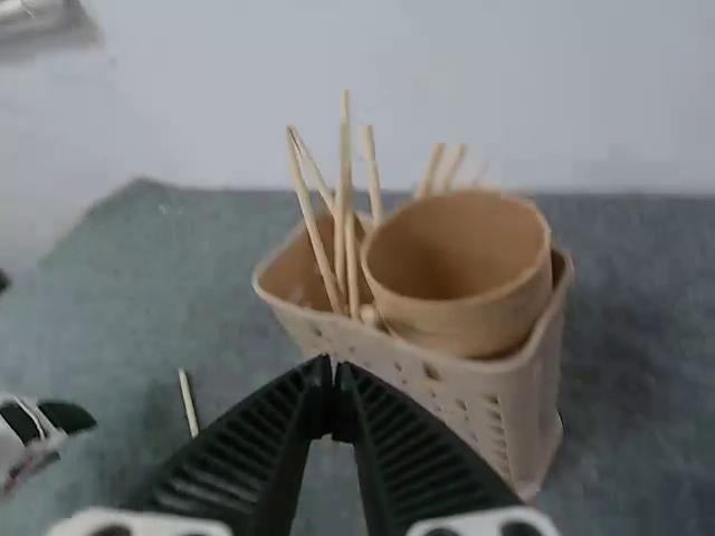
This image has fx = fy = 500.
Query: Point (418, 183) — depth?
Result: 556 millimeters
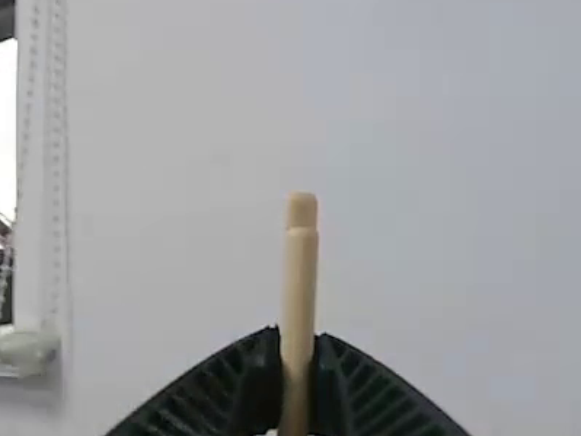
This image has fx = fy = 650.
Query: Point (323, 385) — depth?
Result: 114 millimeters
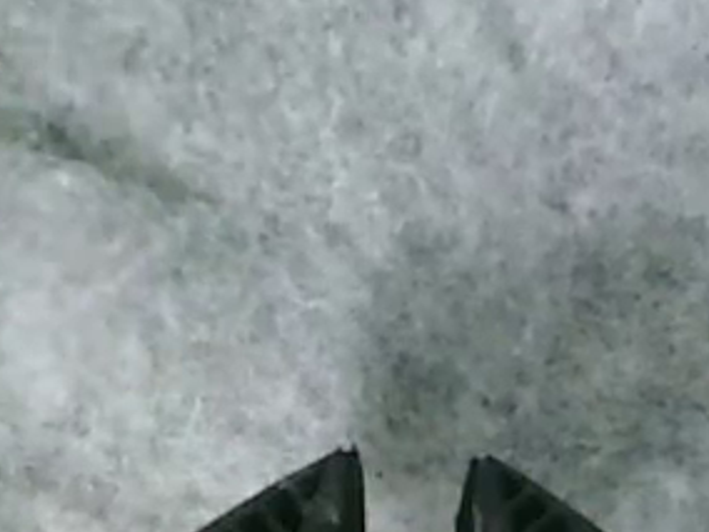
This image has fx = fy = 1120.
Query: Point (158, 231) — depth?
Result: 126 millimeters
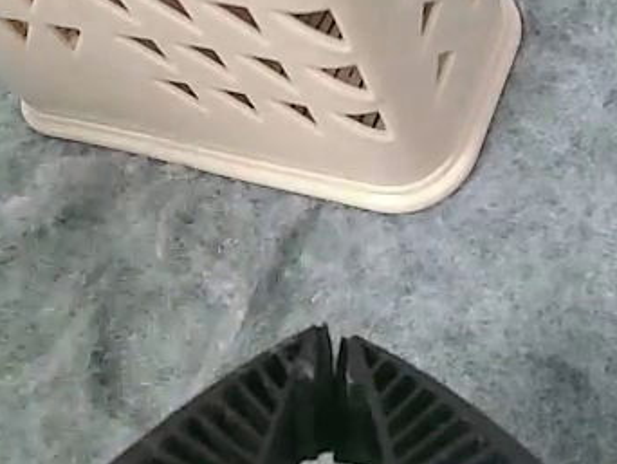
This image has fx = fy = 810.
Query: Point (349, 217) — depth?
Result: 202 millimeters
